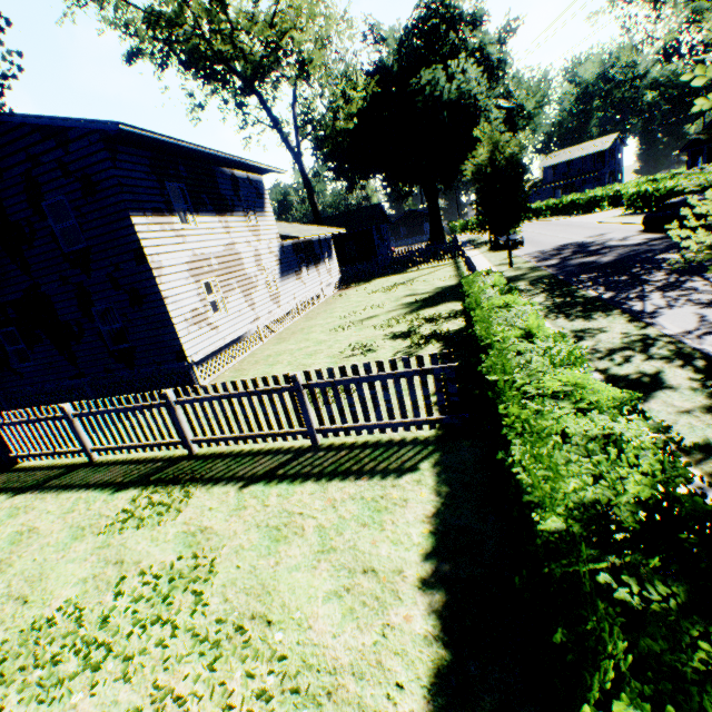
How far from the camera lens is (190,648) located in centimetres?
396

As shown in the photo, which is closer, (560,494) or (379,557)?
(560,494)

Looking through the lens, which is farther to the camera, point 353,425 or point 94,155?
point 94,155

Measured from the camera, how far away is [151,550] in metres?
5.57

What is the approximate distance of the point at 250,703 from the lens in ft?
10.9

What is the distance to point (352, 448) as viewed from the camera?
6.96 m

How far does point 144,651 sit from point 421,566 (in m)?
3.29

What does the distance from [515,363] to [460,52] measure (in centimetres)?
4643

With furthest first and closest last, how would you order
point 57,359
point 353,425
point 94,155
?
point 57,359, point 94,155, point 353,425

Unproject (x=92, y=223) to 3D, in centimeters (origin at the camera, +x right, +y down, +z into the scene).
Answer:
(-835, -422, 1130)

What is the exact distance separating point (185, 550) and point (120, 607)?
3.13ft

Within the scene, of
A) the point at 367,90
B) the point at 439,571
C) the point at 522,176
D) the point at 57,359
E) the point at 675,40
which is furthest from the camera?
the point at 675,40

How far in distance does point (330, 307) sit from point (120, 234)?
13.0 m

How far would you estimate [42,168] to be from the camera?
11.0 metres

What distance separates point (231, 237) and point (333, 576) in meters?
15.0

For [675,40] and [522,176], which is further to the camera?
[675,40]

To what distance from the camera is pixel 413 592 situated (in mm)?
3969

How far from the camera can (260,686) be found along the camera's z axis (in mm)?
3436

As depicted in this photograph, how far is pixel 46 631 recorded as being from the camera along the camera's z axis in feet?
15.0

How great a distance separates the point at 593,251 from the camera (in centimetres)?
2011

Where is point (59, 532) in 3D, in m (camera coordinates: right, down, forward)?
(-5.48, 3.26, 6.59)

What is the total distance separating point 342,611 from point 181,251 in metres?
12.6

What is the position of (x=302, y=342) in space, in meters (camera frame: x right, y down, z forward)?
(-2.42, -0.62, 16.00)
